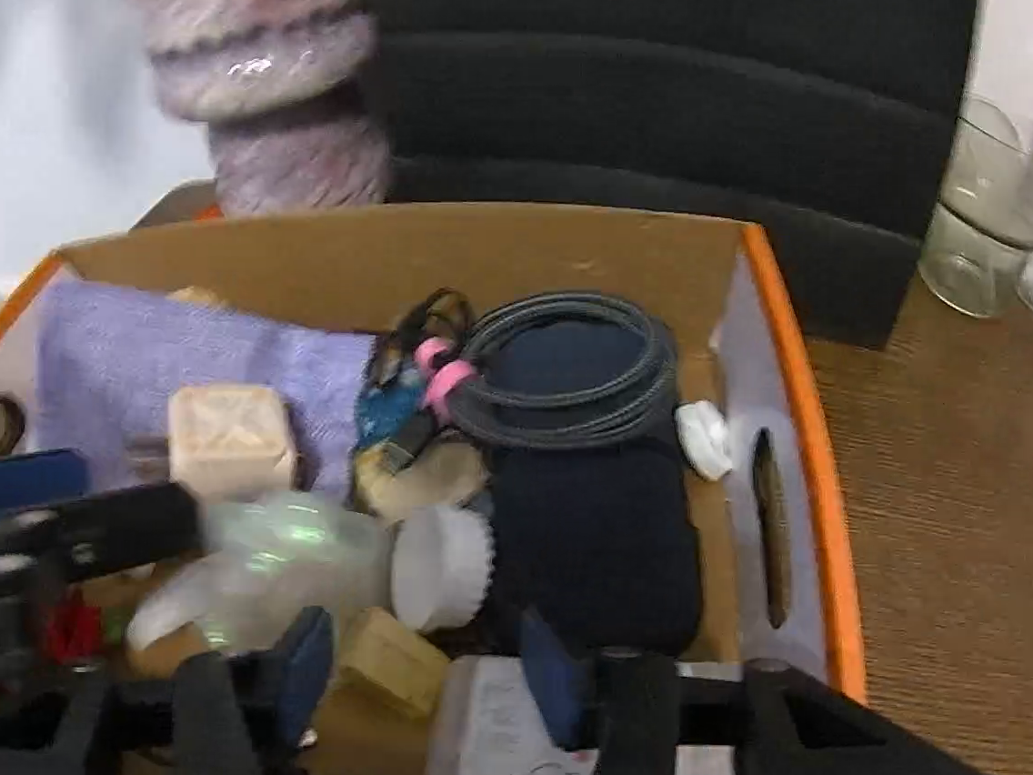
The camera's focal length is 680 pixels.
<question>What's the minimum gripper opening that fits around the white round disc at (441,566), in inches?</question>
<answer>1.2 inches</answer>
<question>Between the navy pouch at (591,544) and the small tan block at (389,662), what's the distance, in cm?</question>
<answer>6.9 centimetres</answer>
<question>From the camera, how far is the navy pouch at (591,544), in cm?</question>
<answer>19.7 centimetres</answer>
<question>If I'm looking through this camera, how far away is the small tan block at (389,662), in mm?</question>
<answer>183 millimetres</answer>
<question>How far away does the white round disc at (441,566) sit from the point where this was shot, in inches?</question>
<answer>7.6 inches</answer>
